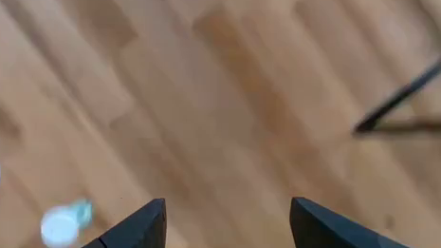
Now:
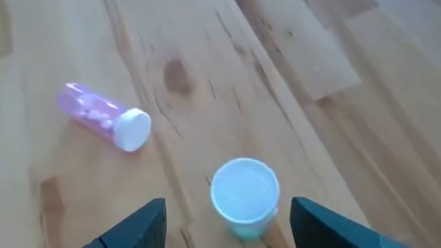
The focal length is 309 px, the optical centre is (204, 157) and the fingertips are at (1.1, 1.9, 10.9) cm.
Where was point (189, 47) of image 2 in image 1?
[5, 95]
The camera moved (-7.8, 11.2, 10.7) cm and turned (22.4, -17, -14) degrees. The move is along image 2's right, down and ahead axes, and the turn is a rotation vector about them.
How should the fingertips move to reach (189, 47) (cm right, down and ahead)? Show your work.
Same point in image 1: (5, 95)
Lens distortion: small
With the camera's turn undone = (5, 95) rotated by (-22.4, 17, 14) degrees = (123, 187)
Disparity in y = 187 - 47 = 140 px
Pixels from centre = 187 - 157 = 30 px
Depth = (focal length × move down - pixels from centre × move ahead) / disparity = (309 × 11.2 - 30 × 10.7) / 140 = (3460.8 - 321) / 140 = 3139.8 / 140 = 22.4 cm
Right of the camera = (x - centre x) × depth / focal length = (189 - 204) × 22.4 / 309 = -1.1 cm
Down from the camera = (y - centre y) × depth / focal length = (47 - 157) × 22.4 / 309 = -8.0 cm
Offset = (right, down, depth) - fingertips = (-1.1, -8.0, 22.4) - (1.1, 1.9, 10.9) = (-2.2, -9.9, 11.5) cm
Would closing now pinch that exact spot? no
